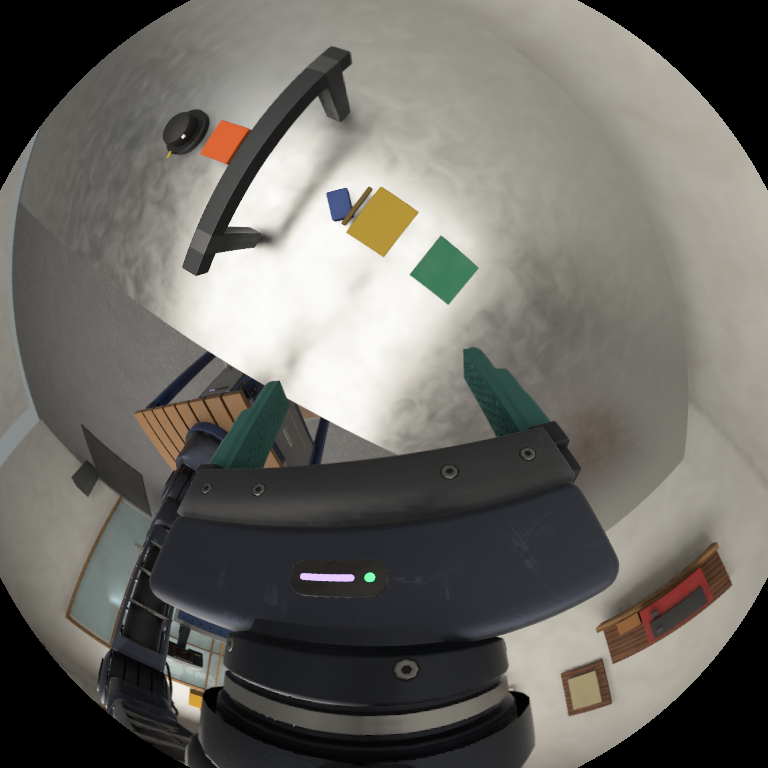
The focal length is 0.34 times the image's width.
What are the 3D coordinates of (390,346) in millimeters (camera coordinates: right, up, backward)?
(12, 71, -488)

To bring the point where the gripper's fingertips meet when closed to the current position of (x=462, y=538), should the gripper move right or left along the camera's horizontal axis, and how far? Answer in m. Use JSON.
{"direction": "right", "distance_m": 0.023}

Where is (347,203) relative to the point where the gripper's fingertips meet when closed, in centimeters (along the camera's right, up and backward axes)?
(-4.8, 27.5, -17.7)

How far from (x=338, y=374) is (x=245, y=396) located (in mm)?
306

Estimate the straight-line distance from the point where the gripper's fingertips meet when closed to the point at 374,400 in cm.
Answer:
40.1

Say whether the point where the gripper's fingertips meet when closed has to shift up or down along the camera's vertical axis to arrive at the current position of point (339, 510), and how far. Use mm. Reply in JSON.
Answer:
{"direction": "down", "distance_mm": 32}

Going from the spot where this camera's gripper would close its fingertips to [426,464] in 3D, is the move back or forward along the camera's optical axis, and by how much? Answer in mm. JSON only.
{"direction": "back", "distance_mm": 91}

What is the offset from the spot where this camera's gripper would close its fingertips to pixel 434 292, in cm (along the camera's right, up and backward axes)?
(9.6, 15.7, -27.7)

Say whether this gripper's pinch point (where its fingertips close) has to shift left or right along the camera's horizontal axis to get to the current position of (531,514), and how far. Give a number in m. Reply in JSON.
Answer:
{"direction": "right", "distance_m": 0.038}

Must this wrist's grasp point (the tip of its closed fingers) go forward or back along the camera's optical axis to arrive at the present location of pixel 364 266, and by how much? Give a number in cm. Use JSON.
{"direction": "forward", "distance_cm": 25.7}

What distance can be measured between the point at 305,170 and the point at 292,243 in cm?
13.4

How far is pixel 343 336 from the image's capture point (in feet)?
1.557

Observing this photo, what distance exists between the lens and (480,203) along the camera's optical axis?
0.350 meters

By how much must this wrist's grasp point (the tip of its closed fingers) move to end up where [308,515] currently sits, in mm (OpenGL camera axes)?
(-10, -34, 100)

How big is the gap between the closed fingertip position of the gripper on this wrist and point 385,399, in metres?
0.400

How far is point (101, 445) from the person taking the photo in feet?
6.314

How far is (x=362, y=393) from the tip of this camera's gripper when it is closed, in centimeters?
39.1

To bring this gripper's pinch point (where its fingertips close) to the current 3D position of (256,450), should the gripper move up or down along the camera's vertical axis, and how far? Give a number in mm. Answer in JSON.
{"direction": "down", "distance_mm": 35}

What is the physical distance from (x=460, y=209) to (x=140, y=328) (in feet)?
6.976

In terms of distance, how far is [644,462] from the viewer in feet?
2.727
